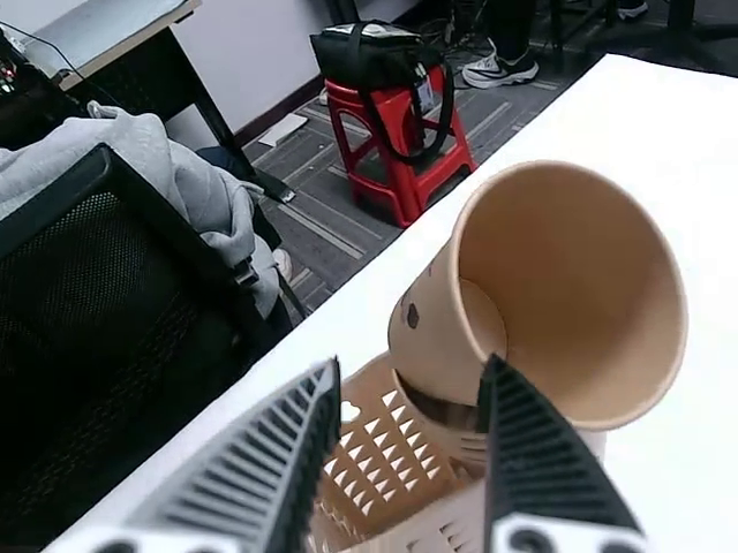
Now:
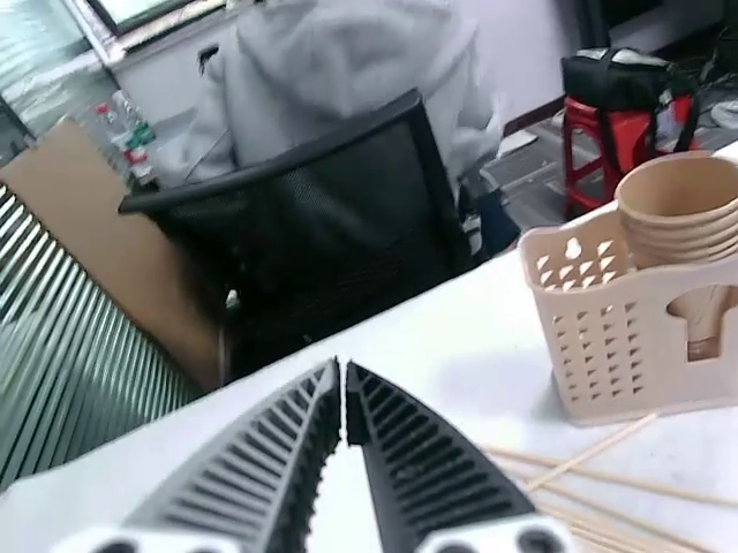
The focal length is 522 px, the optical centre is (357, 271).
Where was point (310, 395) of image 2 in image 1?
on the gripper
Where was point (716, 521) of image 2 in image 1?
out of view
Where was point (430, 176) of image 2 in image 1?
[170, 248]
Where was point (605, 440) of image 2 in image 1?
out of view
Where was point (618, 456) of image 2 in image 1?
out of view
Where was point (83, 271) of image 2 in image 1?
out of view
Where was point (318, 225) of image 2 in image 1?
[25, 354]
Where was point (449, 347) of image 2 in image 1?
hidden
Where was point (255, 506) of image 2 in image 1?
on the gripper
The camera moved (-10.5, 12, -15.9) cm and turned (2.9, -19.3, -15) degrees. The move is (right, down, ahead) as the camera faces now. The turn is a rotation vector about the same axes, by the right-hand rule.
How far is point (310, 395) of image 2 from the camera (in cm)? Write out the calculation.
Match in image 1: it moves with the camera, so can't triangulate
Depth by eye ≈ 11.5 cm
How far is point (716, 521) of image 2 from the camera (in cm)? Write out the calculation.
Match in image 1: out of view, so can't triangulate
Depth by eye ≈ 33.3 cm
